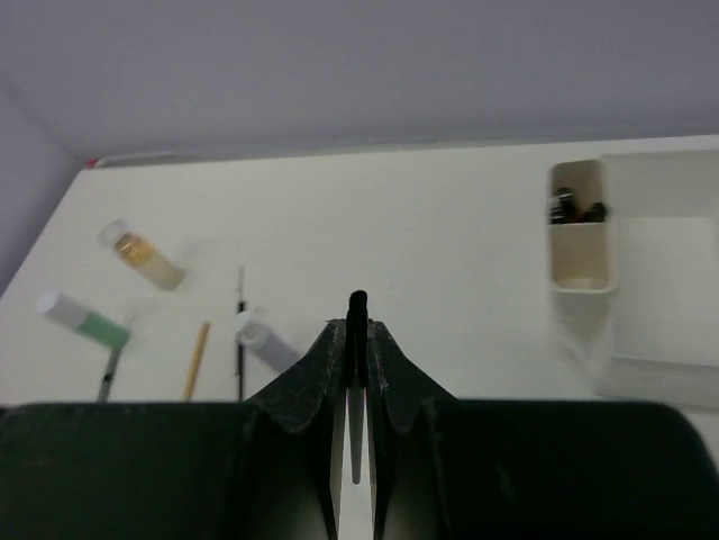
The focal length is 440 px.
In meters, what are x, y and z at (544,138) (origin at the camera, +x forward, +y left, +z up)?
(0.581, -0.249, 0.171)

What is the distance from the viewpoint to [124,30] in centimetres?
57.5

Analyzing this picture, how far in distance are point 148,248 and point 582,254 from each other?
0.489m

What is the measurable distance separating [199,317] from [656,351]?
19.80 inches

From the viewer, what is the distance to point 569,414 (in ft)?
0.108

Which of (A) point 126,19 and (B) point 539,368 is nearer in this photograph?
(B) point 539,368

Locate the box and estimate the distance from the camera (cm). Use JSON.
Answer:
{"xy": [584, 242], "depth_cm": 35.0}

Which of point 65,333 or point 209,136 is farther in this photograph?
point 209,136

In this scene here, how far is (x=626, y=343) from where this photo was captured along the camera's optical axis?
0.406 metres

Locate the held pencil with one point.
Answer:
[357, 302]

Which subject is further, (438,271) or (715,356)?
(438,271)

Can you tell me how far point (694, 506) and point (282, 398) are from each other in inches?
2.54

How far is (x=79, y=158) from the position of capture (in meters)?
0.856

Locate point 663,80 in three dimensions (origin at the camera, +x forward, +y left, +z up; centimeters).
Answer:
(48.4, -34.1, 20.8)

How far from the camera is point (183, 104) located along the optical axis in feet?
2.212

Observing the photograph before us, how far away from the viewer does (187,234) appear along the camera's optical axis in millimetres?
653

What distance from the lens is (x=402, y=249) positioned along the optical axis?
20.97 inches

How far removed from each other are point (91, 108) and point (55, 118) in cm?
10.1

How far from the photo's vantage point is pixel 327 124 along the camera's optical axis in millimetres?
650
